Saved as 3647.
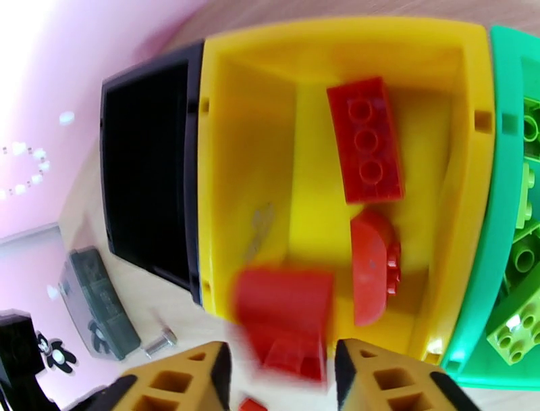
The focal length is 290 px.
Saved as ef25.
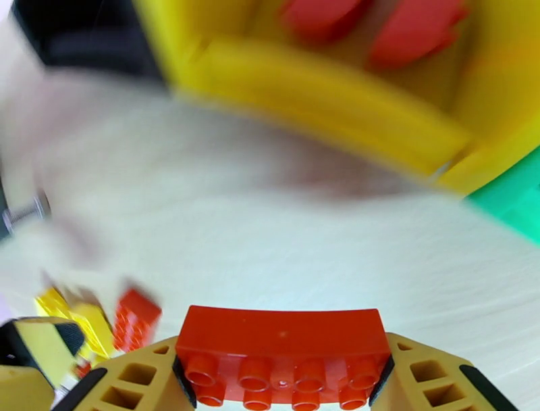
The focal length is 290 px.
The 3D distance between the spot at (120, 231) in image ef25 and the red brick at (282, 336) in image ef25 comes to 15 cm.
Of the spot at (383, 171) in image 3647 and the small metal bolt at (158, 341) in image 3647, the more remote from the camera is the small metal bolt at (158, 341) in image 3647.
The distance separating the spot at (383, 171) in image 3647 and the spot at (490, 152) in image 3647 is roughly 7 cm.
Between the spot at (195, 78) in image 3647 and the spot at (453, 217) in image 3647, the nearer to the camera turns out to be the spot at (453, 217) in image 3647.
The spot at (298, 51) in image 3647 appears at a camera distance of 11 cm.
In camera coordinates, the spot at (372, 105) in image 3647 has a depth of 13 cm.
